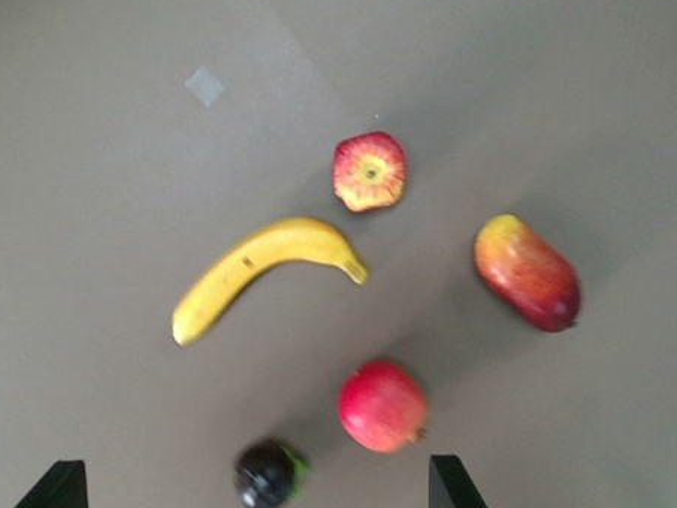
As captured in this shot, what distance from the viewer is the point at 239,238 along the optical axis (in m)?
0.545

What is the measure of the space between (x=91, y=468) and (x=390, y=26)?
0.517 metres

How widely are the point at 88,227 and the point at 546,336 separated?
1.486 ft

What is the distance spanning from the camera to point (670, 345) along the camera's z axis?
1.927 feet

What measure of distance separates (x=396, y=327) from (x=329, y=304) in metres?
0.069

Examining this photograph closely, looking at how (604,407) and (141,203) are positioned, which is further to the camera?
(604,407)

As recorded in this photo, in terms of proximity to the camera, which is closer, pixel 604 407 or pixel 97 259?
pixel 97 259

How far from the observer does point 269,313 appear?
1.826 ft

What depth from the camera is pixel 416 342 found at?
570mm

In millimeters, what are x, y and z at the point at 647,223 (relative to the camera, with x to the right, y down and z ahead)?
(294, -29, 570)

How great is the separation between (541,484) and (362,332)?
24.3 centimetres

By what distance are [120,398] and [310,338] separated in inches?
7.73

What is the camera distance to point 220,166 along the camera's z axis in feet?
1.758

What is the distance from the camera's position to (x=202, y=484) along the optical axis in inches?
22.55

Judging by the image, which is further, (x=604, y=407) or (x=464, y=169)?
(x=604, y=407)

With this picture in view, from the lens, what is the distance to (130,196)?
0.533 m

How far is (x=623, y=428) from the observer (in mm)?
595

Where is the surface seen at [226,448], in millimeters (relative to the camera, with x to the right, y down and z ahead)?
(-112, 194, 570)

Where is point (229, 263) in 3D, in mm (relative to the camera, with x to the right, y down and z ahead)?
(-101, 9, 527)

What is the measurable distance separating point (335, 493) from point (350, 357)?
0.466ft

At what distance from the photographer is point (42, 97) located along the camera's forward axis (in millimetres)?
516
